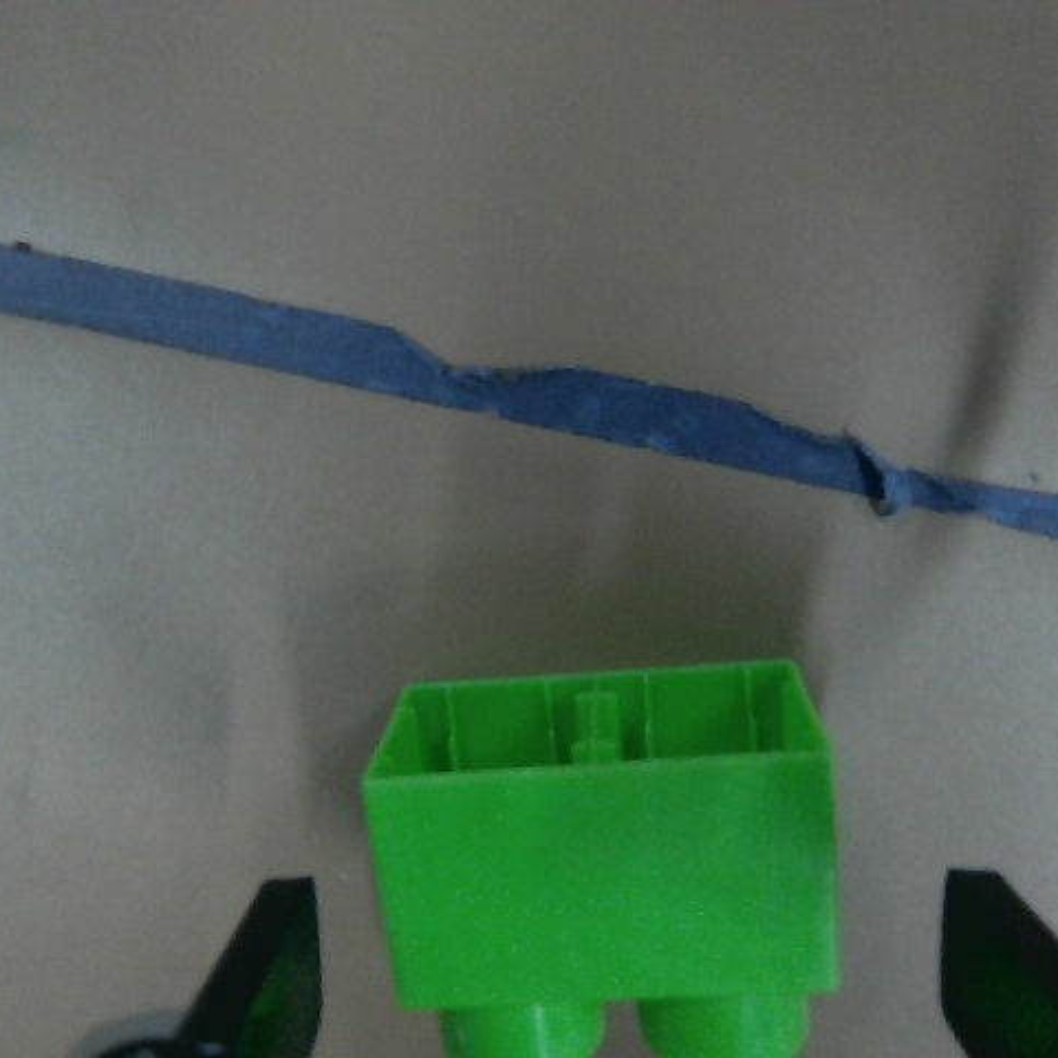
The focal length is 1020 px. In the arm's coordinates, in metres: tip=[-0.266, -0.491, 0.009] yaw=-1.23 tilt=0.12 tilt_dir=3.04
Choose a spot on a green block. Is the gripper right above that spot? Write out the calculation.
Green block: at (596, 838)
Going straight down, the gripper lands at: (626, 905)
Error right in the picture ≈ -0.004 m
Error up in the picture ≈ 0.023 m
Picture right, in the arm's axes = (cos(yaw), sin(yaw)) = (cos(-1.23), sin(-1.23)) = (0.334, -0.942)
Picture up, in the arm's axes = (-sin(yaw), cos(yaw)) = (0.942, 0.334)
Move = error right × picture right + error up × picture up = -0.004 × (0.334, -0.942) + 0.023 × (0.942, 0.334) = (0.020, 0.011) m
Goal = tip + move = (-0.266, -0.491) + (0.020, 0.011) = (-0.246, -0.480) m
Length of the move = √(0.020² + 0.011²) = 0.023 m
Lined up (within 0.02 m)? 0.023 ≥ 0.02, so no
